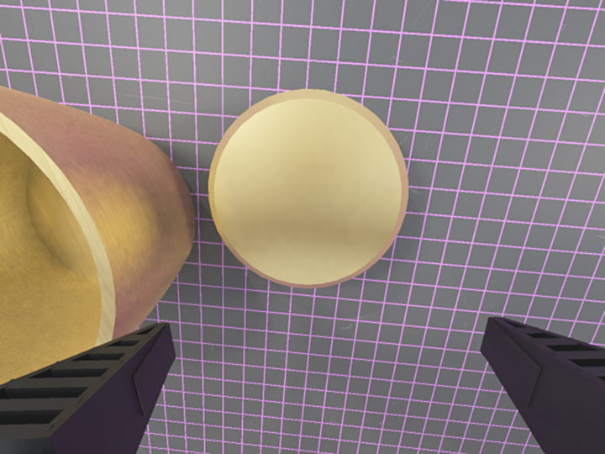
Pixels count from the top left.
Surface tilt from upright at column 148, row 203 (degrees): 5°
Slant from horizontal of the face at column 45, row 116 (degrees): 87°
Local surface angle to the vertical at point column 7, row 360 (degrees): 4°
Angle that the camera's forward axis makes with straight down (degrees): 16°
